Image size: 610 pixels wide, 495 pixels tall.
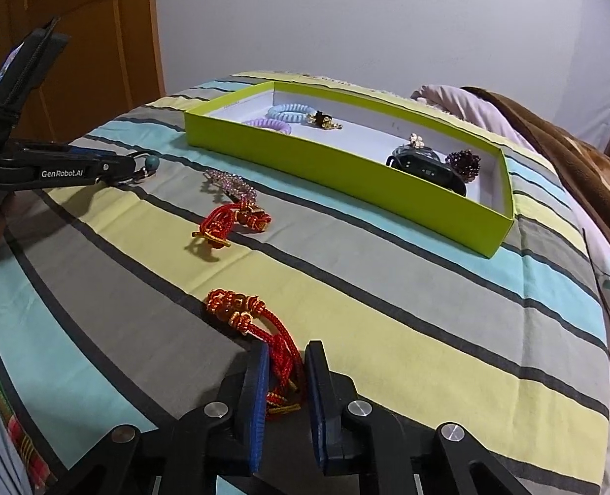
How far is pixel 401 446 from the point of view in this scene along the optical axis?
2.27 inches

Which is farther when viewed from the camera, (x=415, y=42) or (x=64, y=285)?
(x=415, y=42)

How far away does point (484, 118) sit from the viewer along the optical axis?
519mm

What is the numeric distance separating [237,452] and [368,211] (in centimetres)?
17.3

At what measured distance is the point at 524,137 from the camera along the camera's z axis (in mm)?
489

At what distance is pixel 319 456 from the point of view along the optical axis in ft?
0.20

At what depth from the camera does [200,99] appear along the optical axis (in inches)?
15.00

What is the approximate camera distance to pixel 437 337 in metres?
0.14

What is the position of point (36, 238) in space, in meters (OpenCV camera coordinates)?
(-0.203, -0.013, 0.164)

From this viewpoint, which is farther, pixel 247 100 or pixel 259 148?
pixel 247 100

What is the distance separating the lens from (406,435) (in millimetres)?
65

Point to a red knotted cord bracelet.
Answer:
[251,319]

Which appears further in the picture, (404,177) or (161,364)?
(404,177)

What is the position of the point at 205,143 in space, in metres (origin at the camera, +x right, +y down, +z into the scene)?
(-0.088, -0.096, 0.254)

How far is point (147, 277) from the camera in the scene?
14.9 cm

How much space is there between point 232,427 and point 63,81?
145.7 cm

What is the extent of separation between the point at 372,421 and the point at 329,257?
0.362ft

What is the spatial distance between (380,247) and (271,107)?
266 mm
